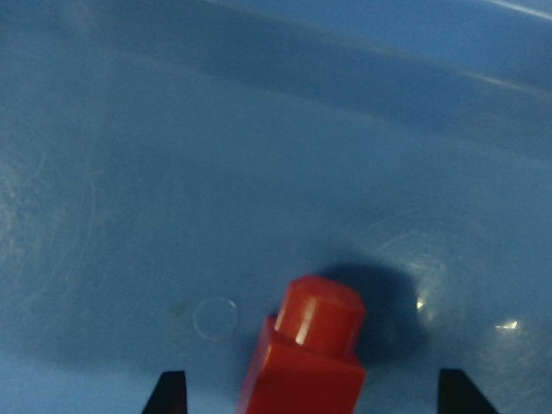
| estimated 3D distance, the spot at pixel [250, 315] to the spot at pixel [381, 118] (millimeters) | 86 |
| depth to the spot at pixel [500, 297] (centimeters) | 17.1 |
